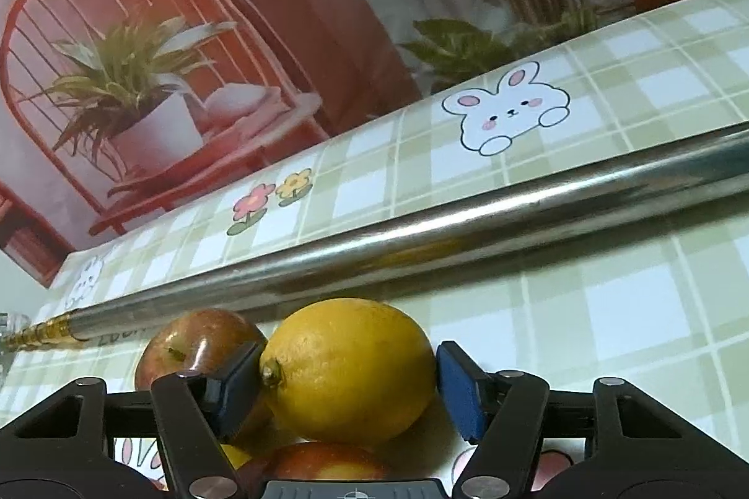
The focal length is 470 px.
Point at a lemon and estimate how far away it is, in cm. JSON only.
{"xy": [346, 366], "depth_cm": 12.5}
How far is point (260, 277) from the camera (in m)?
0.239
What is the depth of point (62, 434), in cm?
7.0
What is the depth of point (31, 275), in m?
0.806
